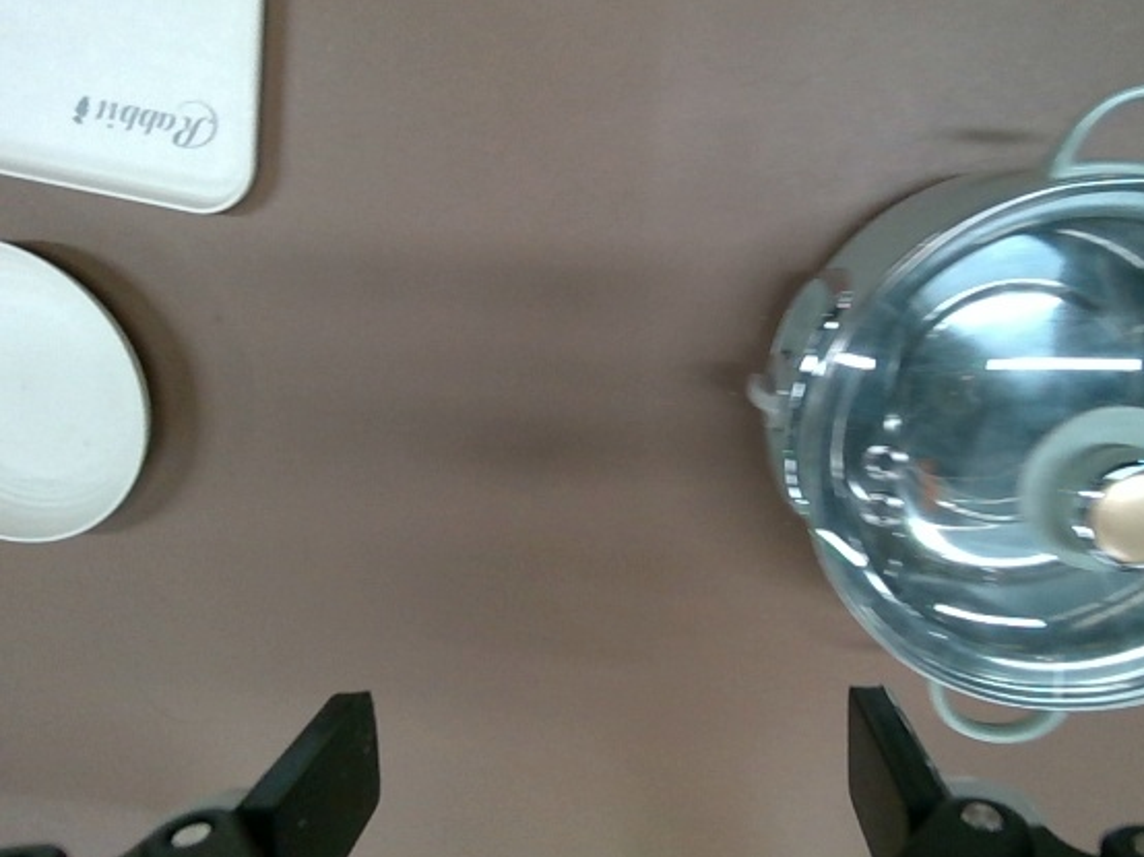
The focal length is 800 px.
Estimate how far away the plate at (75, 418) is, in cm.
52.4
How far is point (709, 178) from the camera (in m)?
0.450
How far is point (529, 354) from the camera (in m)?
0.487
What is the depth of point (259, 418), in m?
0.513
